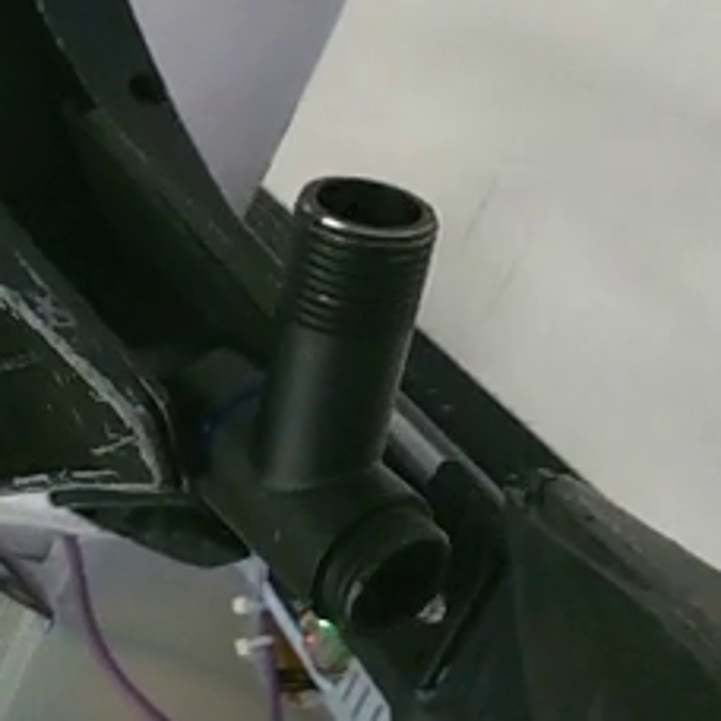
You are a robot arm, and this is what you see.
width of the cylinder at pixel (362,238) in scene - 1.8 centimeters
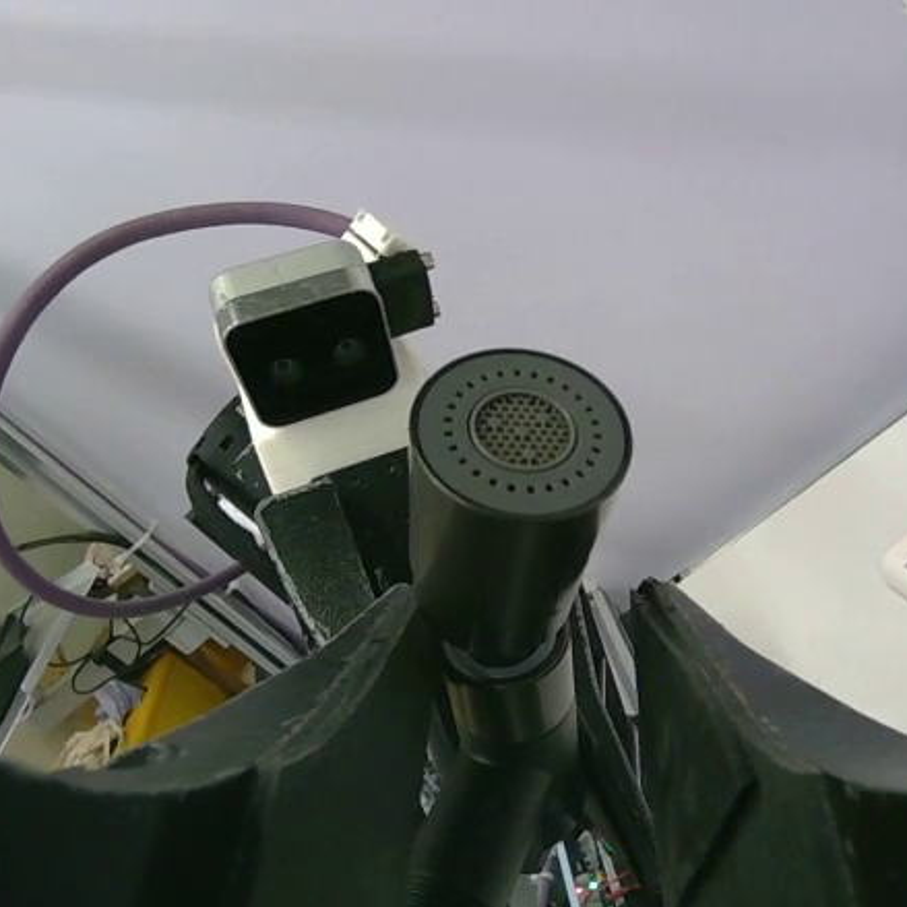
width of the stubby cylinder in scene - 2.6 centimeters
